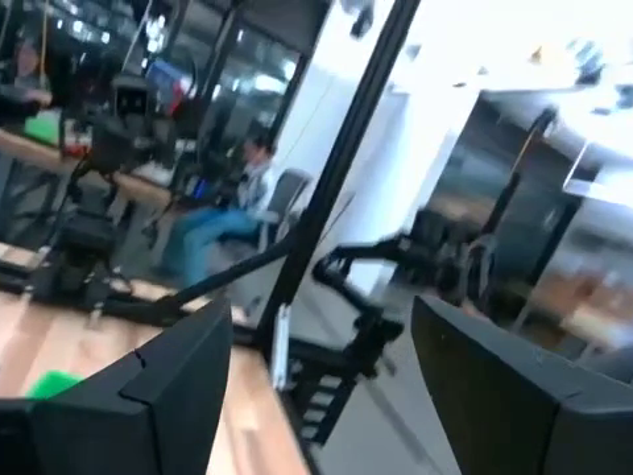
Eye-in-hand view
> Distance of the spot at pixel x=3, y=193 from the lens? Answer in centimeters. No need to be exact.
185 cm
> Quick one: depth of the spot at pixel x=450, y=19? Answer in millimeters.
4353 mm
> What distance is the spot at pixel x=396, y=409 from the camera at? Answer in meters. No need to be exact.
2.98 m
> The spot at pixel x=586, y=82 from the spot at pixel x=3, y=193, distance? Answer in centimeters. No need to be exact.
466 cm
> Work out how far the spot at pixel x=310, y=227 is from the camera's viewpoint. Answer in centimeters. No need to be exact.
83 cm
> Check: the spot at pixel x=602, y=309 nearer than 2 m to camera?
No
